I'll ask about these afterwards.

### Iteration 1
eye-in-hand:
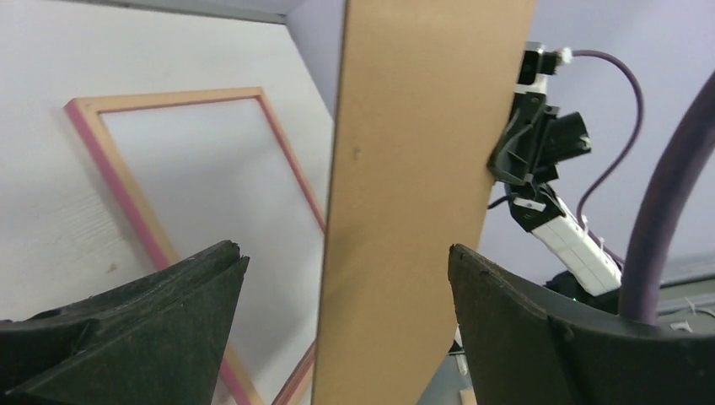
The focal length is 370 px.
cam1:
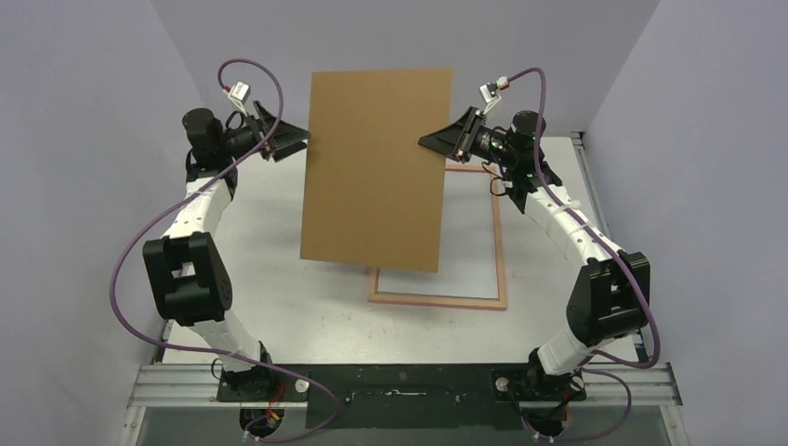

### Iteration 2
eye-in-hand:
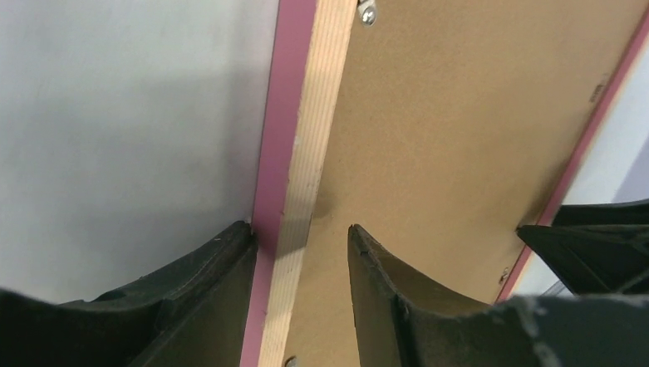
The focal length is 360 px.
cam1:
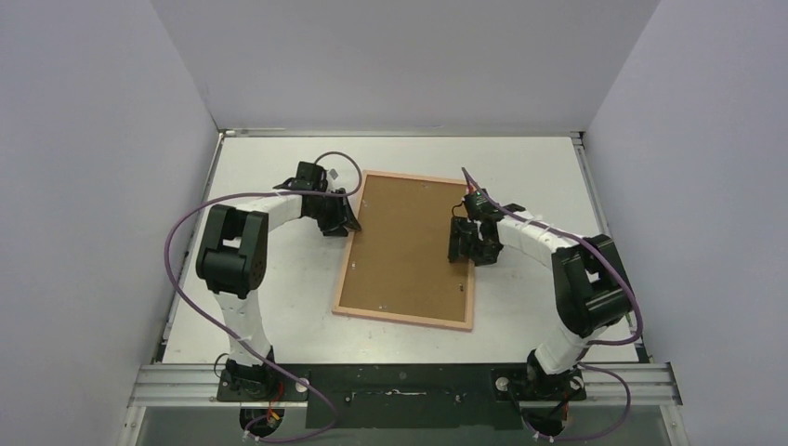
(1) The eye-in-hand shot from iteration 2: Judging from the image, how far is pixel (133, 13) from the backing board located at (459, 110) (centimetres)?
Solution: 16.5
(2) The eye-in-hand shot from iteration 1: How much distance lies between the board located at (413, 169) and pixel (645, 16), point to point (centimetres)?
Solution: 84.0
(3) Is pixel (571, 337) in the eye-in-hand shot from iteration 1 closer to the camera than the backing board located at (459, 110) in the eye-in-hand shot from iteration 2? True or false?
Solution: True
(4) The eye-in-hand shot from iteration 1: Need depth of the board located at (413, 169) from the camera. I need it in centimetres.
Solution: 21.4
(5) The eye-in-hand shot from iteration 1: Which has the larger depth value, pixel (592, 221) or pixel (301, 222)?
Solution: pixel (592, 221)
